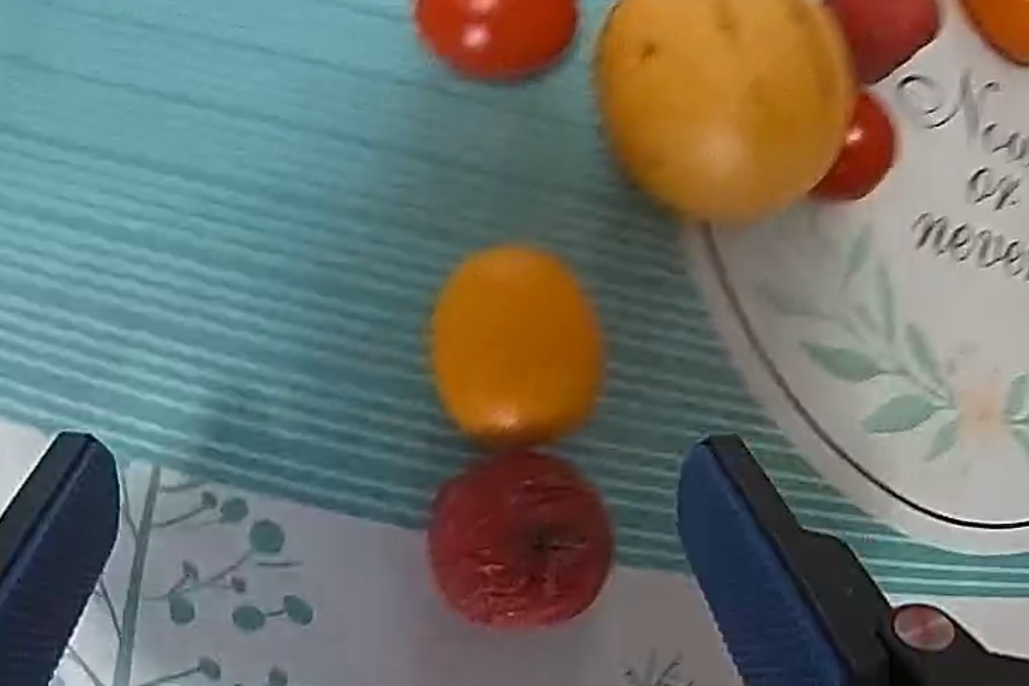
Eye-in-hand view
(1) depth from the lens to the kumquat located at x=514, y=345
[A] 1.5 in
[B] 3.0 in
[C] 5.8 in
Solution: C
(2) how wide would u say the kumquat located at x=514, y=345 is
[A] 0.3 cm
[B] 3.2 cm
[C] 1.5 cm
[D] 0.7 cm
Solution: B
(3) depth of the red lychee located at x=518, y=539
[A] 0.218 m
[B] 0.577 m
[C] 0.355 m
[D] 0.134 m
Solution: D
